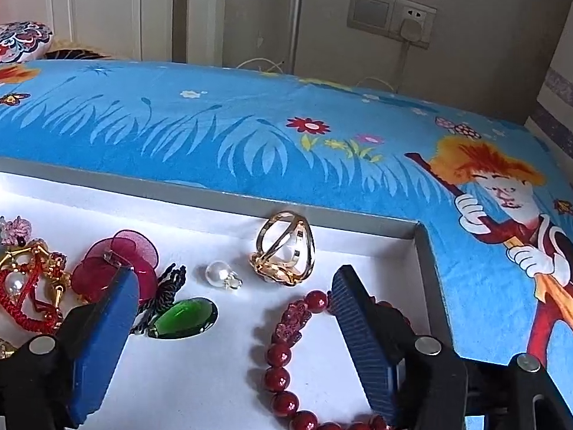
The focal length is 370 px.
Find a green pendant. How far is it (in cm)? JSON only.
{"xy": [189, 317], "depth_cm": 16.0}
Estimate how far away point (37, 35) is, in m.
0.66
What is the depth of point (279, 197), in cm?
24.8
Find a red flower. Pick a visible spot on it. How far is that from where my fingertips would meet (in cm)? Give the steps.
Where the fingertips would meet: at (239, 284), depth ≈ 12.9 cm
Red flower: at (307, 125), depth ≈ 33.4 cm
Forward = object depth − fingertip depth = 33.4 − 12.9 = 20.5 cm
Right of the fingertips ≈ 6.5 cm
Down from the fingertips ≈ -9.2 cm
Total distance = √(forward² + right² + down²) = √(20.5² + 6.5² + (-9.2)²) = 23.4 cm
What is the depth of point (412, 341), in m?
0.07
